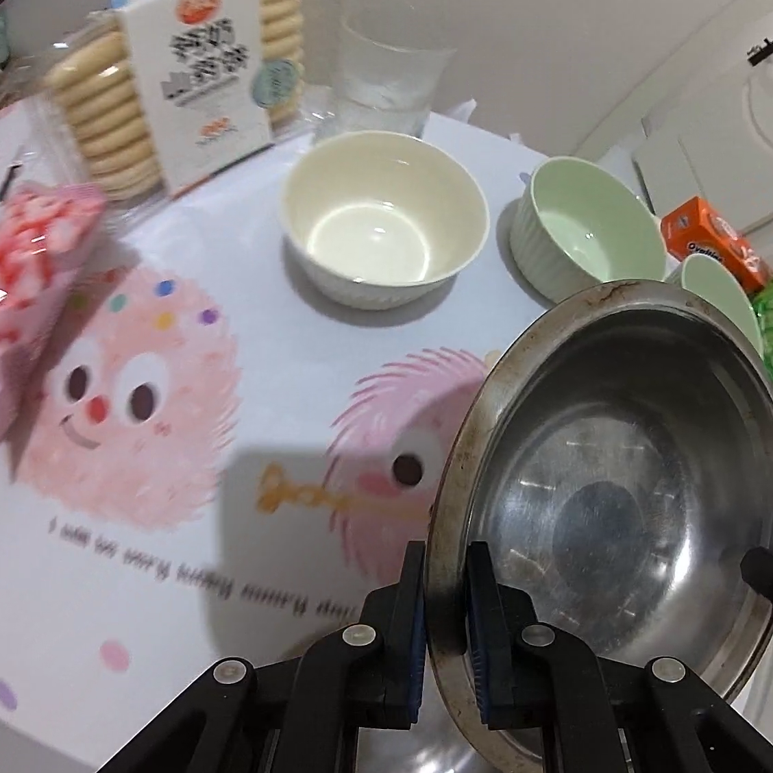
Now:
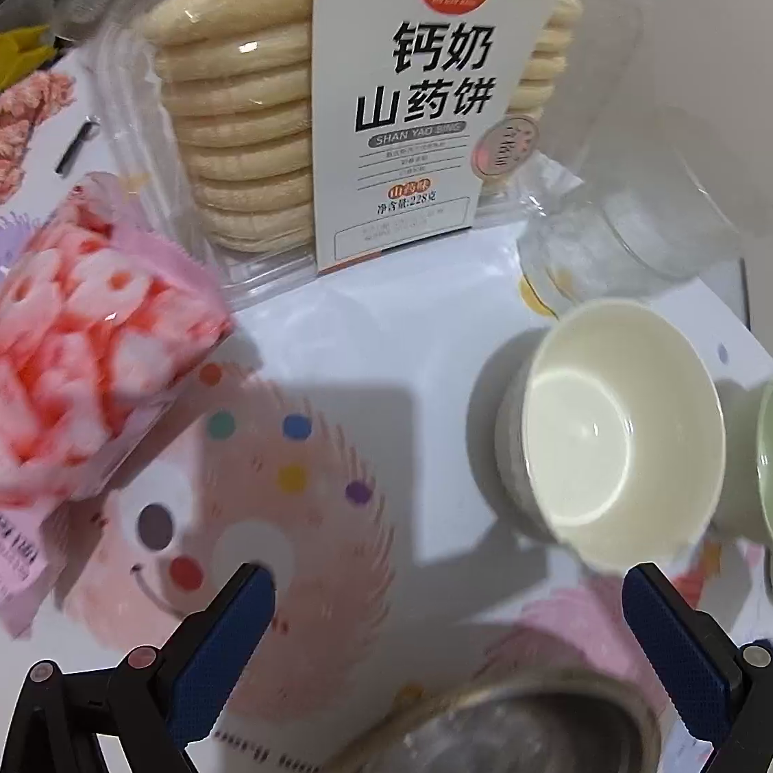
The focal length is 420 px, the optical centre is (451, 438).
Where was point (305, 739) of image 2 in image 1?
[196, 541]
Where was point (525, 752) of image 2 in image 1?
hidden
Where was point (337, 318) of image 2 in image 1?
[186, 221]
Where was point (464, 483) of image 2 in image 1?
[286, 294]
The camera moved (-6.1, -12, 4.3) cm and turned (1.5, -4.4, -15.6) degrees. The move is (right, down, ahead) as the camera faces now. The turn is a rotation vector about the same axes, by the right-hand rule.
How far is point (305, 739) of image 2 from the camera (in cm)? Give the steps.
Match in image 1: (196, 541)
Lens distortion: too large to triangulate
Depth ≈ 15.2 cm
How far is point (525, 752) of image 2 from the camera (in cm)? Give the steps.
Match in image 1: hidden, so can't triangulate
Depth ≈ 18.7 cm
